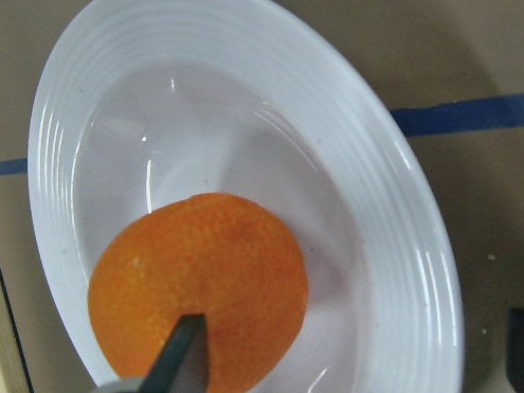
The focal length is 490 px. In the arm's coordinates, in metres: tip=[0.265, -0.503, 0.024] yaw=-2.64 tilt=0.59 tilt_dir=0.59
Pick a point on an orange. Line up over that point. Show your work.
Orange: pixel (197, 287)
Spot straight below the gripper: (359, 316)
Error right in the picture ~ -0.033 m
Error up in the picture ~ 0.018 m
Picture right, in the arm's axes = (cos(yaw), sin(yaw)) = (cos(-2.64), sin(-2.64)) = (-0.877, -0.481)
Picture up, in the arm's axes = (-sin(yaw), cos(yaw)) = (0.481, -0.877)
Move = error right * picture right + error up * picture up = -0.033 * (-0.877, -0.481) + 0.018 * (0.481, -0.877) = (0.038, 0.000) m
Goal = tip + move = (0.265, -0.503) + (0.038, 0.000) = (0.303, -0.503) m
Length of the move = sqrt(0.038**2 + 0.000**2) = 0.038 m
Lined up to begin with (within 0.02 m)? 0.038 >= 0.02, so no
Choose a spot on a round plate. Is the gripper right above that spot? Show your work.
Round plate: pixel (400, 209)
Spot straight below the gripper: (359, 316)
Error right in the picture ~ 0.020 m
Error up in the picture ~ 0.043 m
Picture right, in the arm's axes = (cos(yaw), sin(yaw)) = (cos(-2.64), sin(-2.64)) = (-0.877, -0.481)
Picture up, in the arm's axes = (-sin(yaw), cos(yaw)) = (0.481, -0.877)
Move = error right * picture right + error up * picture up = 0.020 * (-0.877, -0.481) + 0.043 * (0.481, -0.877) = (0.003, -0.047) m
Goal = tip + move = (0.265, -0.503) + (0.003, -0.047) = (0.268, -0.550) m
Length of the move = sqrt(0.003**2 + (-0.047)**2) = 0.047 m
Lined up (within 0.02 m)? 0.047 >= 0.02, so no
